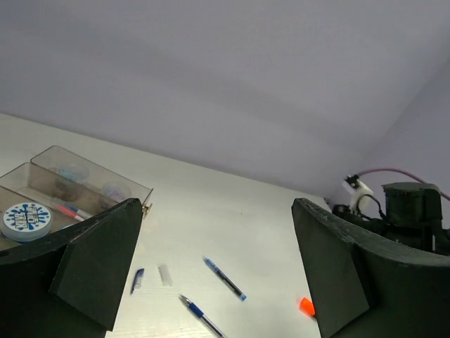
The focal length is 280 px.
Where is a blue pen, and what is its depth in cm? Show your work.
Pixel: (218, 271)
Opposite edges: (204, 257), (244, 299)
Size in the image = sqrt((244 - 204)^2 + (299 - 257)^2) = 58 px
Real size ≈ 12.0 cm
Depth = focal length * real size / size in the image = 280 * 12.0 / 58 = 57.9 cm
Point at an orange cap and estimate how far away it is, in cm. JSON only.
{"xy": [306, 306], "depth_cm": 61.5}
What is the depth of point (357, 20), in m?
0.735
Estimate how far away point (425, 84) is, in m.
0.918
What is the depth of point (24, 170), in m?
0.506
